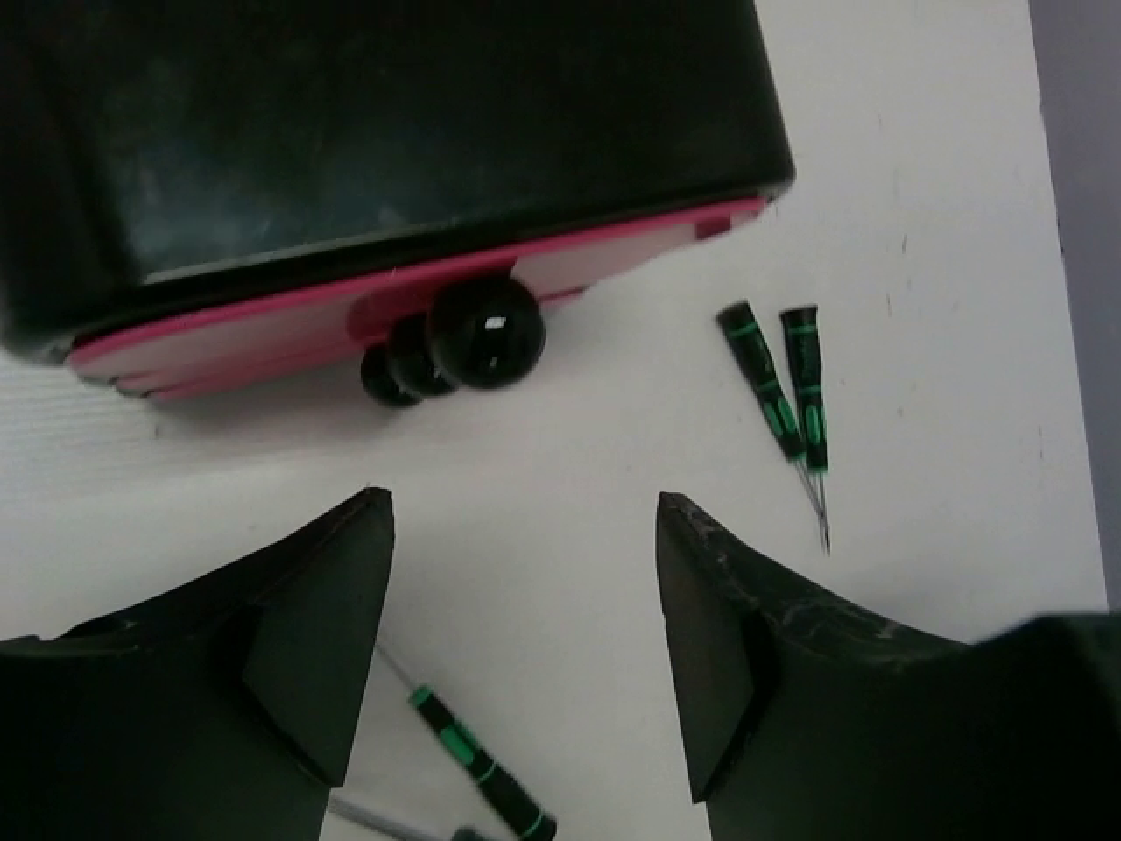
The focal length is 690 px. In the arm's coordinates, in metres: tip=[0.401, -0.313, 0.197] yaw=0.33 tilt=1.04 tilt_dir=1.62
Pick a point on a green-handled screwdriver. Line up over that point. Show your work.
Green-handled screwdriver: pixel (503, 792)
Spot straight below the gripper: (367, 494)
Error right in the picture: about 0.063 m
Error up in the picture: about -0.139 m
Picture right, in the arm's axes = (cos(yaw), sin(yaw)) = (cos(0.33), sin(0.33)) = (0.946, 0.324)
Picture up, in the arm's axes = (-sin(yaw), cos(yaw)) = (-0.324, 0.946)
Move = error right * picture right + error up * picture up = 0.063 * (0.946, 0.324) + (-0.139) * (-0.324, 0.946) = (0.105, -0.111) m
New position = tip + move = (0.401, -0.313) + (0.105, -0.111) = (0.506, -0.424) m
Distance to move = sqrt(0.105^2 + (-0.111)^2) = 0.153 m
Lined up before the move (within 0.02 m)? 0.153 >= 0.02, so no
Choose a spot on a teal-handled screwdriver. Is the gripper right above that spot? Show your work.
Teal-handled screwdriver: pixel (738, 323)
Spot straight below the gripper: (367, 494)
Error right in the picture: about 0.193 m
Error up in the picture: about 0.094 m
Picture right, in the arm's axes = (cos(yaw), sin(yaw)) = (cos(0.33), sin(0.33)) = (0.946, 0.324)
Picture up, in the arm's axes = (-sin(yaw), cos(yaw)) = (-0.324, 0.946)
Move = error right * picture right + error up * picture up = 0.193 * (0.946, 0.324) + 0.094 * (-0.324, 0.946) = (0.152, 0.151) m
New position = tip + move = (0.401, -0.313) + (0.152, 0.151) = (0.553, -0.162) m
Distance to move = sqrt(0.152^2 + 0.151^2) = 0.214 m
Lined up (within 0.02 m)? 0.214 >= 0.02, so no
